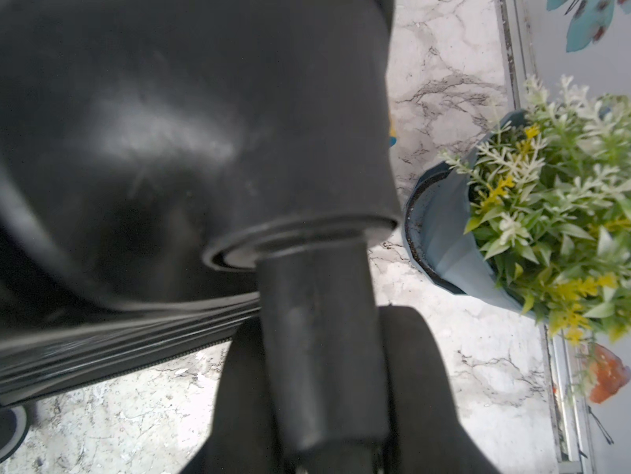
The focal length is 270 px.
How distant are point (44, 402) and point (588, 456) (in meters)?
0.56

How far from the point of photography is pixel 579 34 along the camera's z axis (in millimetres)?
291

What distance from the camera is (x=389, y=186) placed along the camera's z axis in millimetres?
58

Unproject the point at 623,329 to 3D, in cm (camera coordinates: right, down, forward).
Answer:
(15.4, 4.3, 12.4)

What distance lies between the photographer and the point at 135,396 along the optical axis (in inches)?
10.61

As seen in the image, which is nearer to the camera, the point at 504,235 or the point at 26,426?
the point at 504,235

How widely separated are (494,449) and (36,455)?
441 mm

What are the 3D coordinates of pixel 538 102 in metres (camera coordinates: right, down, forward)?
(0.113, -0.064, 0.128)

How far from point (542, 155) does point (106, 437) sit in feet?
1.35

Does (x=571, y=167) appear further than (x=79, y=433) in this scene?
No

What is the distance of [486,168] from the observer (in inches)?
6.26

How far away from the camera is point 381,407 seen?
0.06 meters

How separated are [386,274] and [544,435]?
22.0cm

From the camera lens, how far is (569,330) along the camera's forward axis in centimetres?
13.2

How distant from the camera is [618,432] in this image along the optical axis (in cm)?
26.3

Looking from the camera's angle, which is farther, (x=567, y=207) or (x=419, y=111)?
(x=419, y=111)

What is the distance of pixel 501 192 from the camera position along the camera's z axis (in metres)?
0.13

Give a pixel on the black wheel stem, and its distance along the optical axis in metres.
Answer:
[314, 369], 0.054 metres
